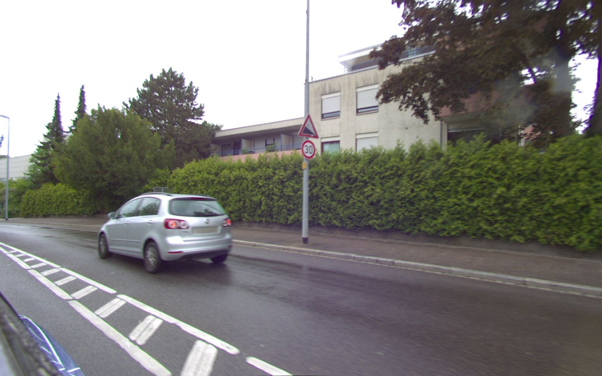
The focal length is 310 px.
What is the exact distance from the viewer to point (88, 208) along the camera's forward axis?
2554 cm

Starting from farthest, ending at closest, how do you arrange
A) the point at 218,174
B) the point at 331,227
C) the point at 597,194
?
1. the point at 218,174
2. the point at 331,227
3. the point at 597,194

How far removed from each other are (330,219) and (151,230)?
6.44 meters

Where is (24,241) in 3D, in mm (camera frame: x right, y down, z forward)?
(-10234, 2003, 11777)

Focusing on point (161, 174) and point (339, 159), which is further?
point (161, 174)

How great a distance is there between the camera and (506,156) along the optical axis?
7.85 metres

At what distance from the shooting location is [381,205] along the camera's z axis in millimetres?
9838

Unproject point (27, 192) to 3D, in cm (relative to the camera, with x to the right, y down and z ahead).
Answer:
(-3560, 69, 4139)

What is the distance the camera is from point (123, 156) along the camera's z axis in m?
19.7

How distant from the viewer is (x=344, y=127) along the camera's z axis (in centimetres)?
1927

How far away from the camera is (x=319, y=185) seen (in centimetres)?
1131

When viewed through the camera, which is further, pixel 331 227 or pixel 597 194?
pixel 331 227

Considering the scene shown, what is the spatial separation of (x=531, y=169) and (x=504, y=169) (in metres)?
0.53

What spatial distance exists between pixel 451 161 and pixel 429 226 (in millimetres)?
1866

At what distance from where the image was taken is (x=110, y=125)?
63.0 ft

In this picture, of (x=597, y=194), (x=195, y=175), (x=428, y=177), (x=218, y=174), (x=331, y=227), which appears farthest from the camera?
(x=195, y=175)

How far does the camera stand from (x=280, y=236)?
11.4 metres

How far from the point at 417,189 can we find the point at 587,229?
12.2 feet

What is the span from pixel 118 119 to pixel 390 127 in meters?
16.9

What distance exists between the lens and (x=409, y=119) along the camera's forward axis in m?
16.9

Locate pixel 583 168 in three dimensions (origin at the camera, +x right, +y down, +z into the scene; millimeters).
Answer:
(6283, -392, 6840)

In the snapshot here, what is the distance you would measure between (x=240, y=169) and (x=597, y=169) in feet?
38.5

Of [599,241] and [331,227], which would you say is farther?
[331,227]
